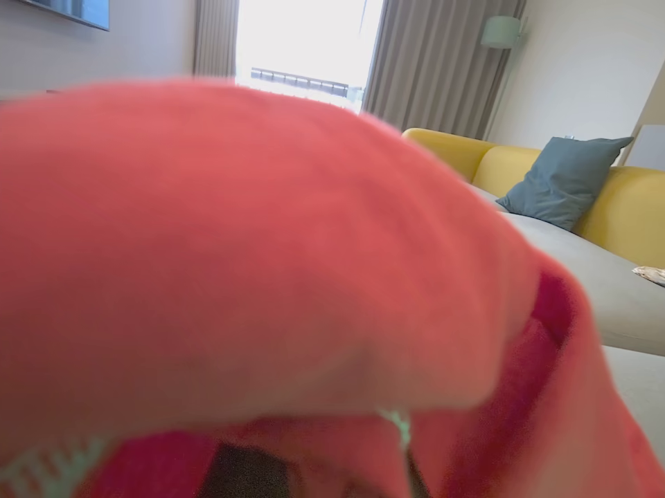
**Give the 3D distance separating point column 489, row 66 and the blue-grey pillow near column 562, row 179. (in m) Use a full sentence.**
The distance separating point column 489, row 66 and the blue-grey pillow near column 562, row 179 is roughly 2.35 meters.

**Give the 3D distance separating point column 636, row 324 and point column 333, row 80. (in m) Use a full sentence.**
The distance separating point column 636, row 324 and point column 333, row 80 is roughly 3.35 meters.

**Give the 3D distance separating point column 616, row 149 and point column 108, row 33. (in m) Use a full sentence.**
The distance separating point column 616, row 149 and point column 108, row 33 is roughly 2.69 meters.

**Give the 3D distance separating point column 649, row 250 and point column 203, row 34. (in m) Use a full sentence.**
The distance separating point column 649, row 250 and point column 203, row 34 is roughly 3.53 meters.

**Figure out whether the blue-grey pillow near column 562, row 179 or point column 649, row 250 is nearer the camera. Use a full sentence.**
In the depth comparison of point column 649, row 250 and the blue-grey pillow near column 562, row 179, the closer one is point column 649, row 250.

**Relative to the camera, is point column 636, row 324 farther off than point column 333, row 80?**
no

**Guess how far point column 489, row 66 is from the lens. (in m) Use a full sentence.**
From where the picture was taken, point column 489, row 66 is about 3.29 meters away.

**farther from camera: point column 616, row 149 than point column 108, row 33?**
no

